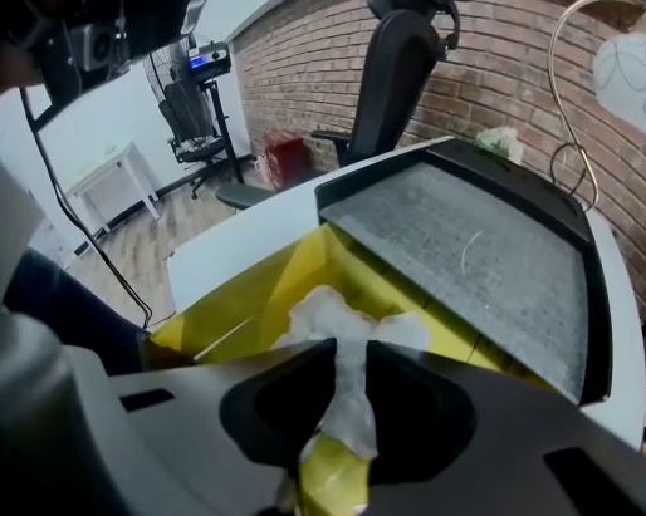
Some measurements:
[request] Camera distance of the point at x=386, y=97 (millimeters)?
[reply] approx. 232 mm
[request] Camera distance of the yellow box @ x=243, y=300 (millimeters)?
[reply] approx. 140 mm
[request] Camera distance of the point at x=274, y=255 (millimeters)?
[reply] approx. 139 mm
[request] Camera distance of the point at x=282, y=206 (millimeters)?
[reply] approx. 252 mm
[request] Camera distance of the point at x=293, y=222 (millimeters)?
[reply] approx. 229 mm
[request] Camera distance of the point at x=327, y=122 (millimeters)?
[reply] approx. 945 mm
